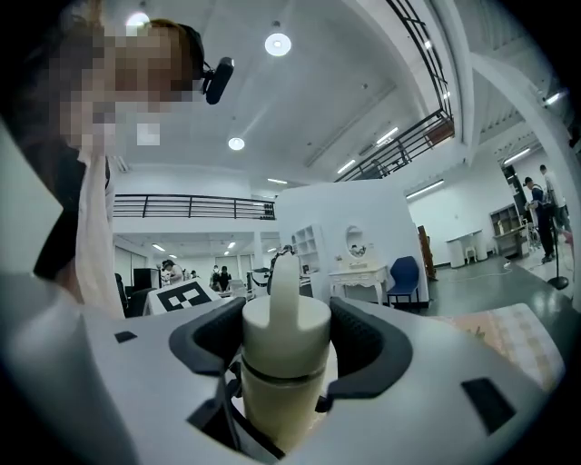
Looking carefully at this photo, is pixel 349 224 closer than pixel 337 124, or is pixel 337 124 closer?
pixel 349 224

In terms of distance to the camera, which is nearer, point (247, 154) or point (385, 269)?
point (385, 269)

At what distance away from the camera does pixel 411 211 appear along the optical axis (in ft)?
10.891

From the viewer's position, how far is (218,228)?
163.85 inches

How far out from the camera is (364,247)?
2.264 m

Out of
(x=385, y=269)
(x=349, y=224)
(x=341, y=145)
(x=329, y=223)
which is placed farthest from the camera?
(x=341, y=145)

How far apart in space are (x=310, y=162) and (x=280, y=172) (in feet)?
5.155

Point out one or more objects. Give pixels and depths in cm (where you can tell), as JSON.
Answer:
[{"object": "dressing table", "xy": [363, 270], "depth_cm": 198.3}, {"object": "lid", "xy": [285, 328]}]

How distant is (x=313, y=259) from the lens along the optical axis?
3.219m

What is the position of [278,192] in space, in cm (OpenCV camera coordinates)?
(-61.7, -221.5, 788.5)

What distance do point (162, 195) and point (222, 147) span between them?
9.674 feet

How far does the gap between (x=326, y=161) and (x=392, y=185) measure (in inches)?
220.25

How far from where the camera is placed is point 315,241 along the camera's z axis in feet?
9.957

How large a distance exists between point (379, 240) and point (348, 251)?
0.661 metres

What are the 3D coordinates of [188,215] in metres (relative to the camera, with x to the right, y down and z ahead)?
(-3.293, -0.458, 3.900)

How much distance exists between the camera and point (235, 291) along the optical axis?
301.3 cm

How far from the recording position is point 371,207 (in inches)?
86.58

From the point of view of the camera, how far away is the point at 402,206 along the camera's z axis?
176.5cm
